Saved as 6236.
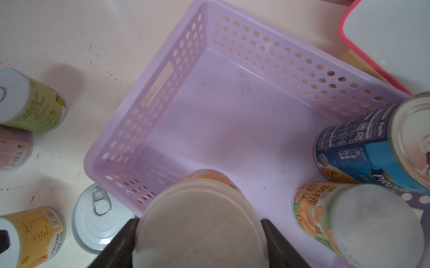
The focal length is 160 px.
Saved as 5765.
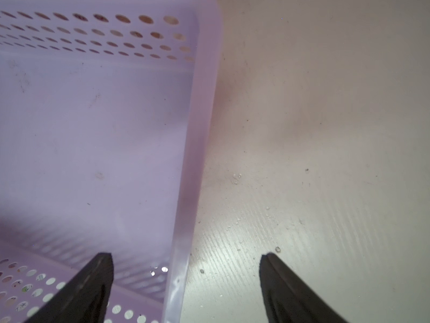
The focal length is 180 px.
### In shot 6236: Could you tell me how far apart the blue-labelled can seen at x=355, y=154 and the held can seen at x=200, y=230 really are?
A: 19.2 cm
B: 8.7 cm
A

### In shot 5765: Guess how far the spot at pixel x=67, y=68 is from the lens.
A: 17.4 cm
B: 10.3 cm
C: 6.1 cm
A

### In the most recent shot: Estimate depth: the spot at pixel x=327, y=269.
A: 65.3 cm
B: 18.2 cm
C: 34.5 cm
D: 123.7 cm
B

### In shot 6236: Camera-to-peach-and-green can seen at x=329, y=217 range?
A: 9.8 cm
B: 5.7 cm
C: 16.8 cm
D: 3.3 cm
C

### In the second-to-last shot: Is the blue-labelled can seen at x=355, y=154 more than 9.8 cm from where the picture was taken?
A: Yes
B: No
A

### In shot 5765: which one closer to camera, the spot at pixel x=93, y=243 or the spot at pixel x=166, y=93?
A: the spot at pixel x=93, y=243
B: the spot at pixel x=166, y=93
B

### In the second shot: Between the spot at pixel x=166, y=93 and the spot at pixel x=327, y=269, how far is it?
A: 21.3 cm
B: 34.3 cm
A

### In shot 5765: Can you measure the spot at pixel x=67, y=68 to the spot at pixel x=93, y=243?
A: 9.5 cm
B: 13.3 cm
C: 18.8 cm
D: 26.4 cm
C

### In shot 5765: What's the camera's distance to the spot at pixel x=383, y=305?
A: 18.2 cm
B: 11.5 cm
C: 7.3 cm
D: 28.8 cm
A

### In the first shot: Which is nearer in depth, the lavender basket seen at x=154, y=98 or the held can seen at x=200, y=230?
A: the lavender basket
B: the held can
B

